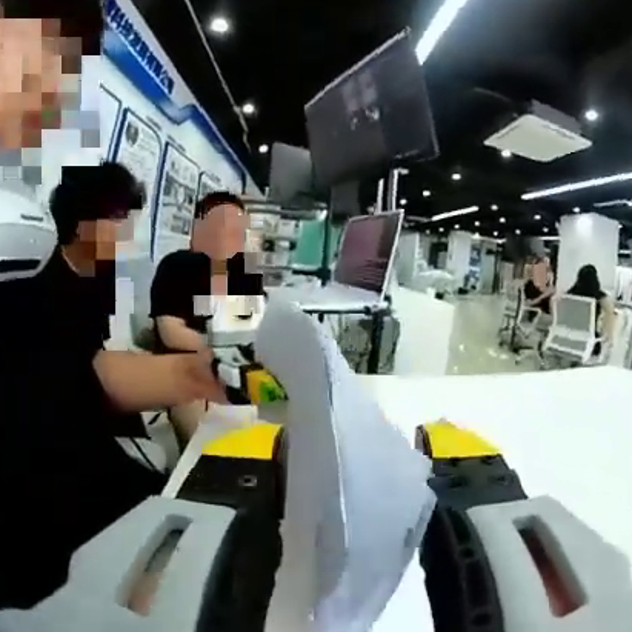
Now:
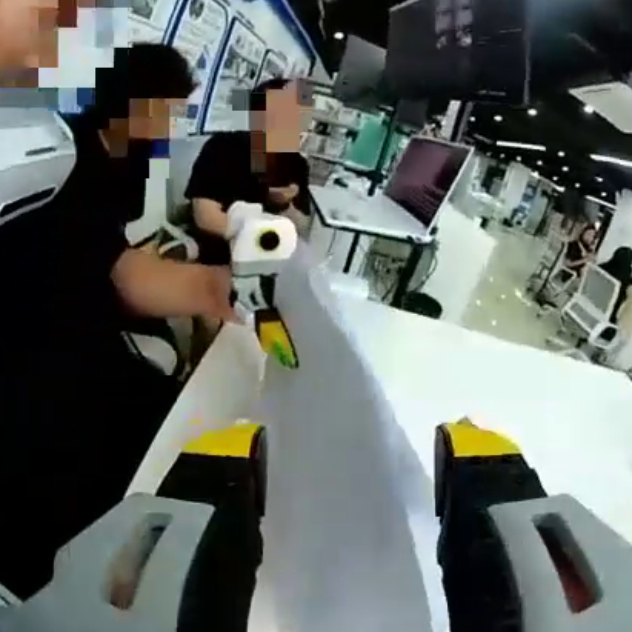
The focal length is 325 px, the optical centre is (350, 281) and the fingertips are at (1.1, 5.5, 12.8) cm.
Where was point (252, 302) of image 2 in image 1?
[235, 361]
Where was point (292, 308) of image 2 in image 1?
[273, 350]
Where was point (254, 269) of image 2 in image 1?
[232, 340]
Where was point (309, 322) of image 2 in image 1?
[291, 357]
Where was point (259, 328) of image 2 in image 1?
[245, 379]
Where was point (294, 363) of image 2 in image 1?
[283, 396]
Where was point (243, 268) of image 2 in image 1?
[221, 338]
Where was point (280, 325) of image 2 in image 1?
[264, 371]
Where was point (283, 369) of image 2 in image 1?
[273, 405]
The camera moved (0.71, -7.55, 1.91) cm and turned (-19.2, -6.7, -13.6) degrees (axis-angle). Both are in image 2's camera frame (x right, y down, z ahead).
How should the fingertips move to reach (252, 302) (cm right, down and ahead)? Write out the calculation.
Same point in image 1: (235, 361)
Lens distortion: small
With the camera's turn undone = (235, 361) rotated by (19.2, 6.7, 13.6) degrees = (275, 227)
Disparity in y = 227 − 302 = -75 px
Pixels from centre = 227 − 281 = -54 px
Depth = (focal length × move down − pixels from centre × move ahead) / disparity = (325 × (-7.55) − (-54) × 1.91) / (-75) = (-2453.75 − (-103.14)) / (-75) = -2350.61 / (-75) = 31.3 cm
Right of the camera ≈ -9.7 cm
Down from the camera ≈ 2.1 cm
Offset = (right, down, depth) − fingertips = (-9.7, 2.1, 31.3) − (1.1, 5.5, 12.8) = (-10.8, -3.4, 18.5) cm
Between the fingers? no
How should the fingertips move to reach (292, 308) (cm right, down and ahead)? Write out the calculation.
Same point in image 1: (273, 350)
Lens distortion: small
With the camera's turn undone = (273, 350) rotated by (19.2, 6.7, 13.6) degrees = (312, 225)
Disparity in y = 225 − 308 = -83 px
Pixels from centre = 225 − 281 = -56 px
Depth = (focal length × move down − pixels from centre × move ahead) / disparity = (325 × (-7.55) − (-56) × 1.91) / (-83) = (-2453.75 − (-106.96)) / (-83) = -2346.79 / (-83) = 28.3 cm
Right of the camera = (x − centre x) × depth / focal length = (292 − 350) × 28.3 / 325 = -5.1 cm
Down from the camera = (y − centre y) × depth / focal length = (308 − 281) × 28.3 / 325 = 2.4 cm
Offset = (right, down, depth) − fingertips = (-5.1, 2.4, 28.3) − (1.1, 5.5, 12.8) = (-6.2, -3.1, 15.5) cm
Between the fingers? no
